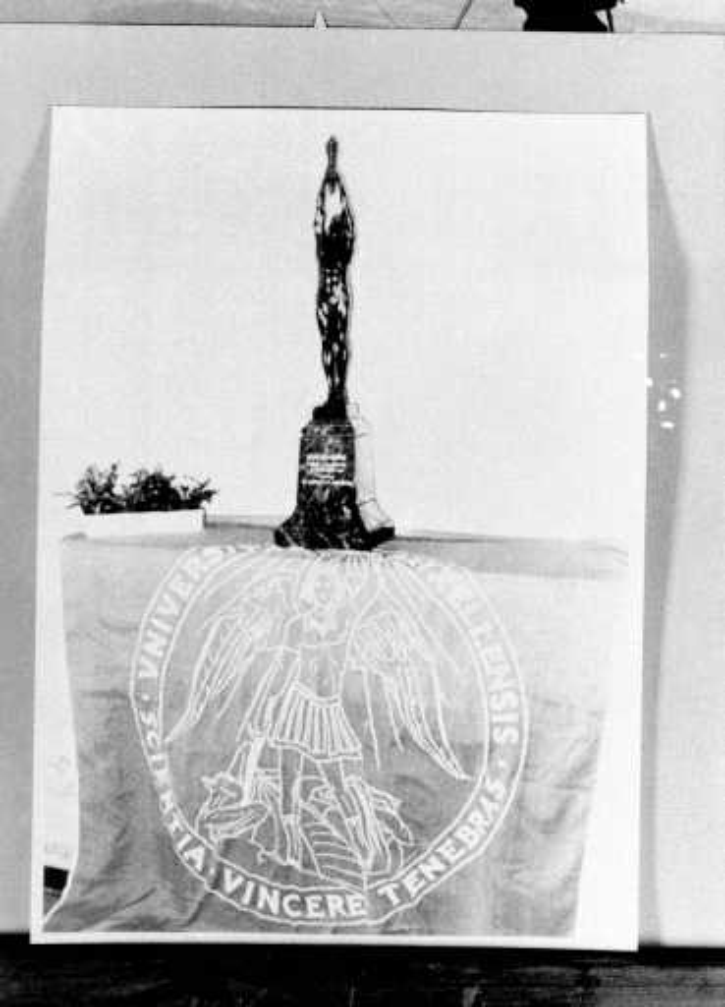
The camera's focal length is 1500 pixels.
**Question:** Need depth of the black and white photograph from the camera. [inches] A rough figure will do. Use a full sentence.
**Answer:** The camera sees the black and white photograph at a depth of 17 inches.

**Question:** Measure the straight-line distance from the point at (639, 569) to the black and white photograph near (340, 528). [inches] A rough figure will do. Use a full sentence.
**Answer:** The segment joining the point at (639, 569) and the black and white photograph near (340, 528) has a length of 3 inches.

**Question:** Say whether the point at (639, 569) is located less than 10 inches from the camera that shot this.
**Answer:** no

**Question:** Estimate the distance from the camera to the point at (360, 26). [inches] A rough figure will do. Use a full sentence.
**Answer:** The point at (360, 26) lies at roughly 17 inches from the camera.

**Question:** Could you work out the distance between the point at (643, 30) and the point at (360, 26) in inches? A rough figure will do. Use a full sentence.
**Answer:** Measured point to point, the point at (643, 30) and the point at (360, 26) are 3 inches apart.

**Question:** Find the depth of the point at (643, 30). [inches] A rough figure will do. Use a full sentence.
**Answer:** The point at (643, 30) lies at roughly 17 inches from the camera.

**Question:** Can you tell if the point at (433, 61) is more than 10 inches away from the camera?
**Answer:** yes

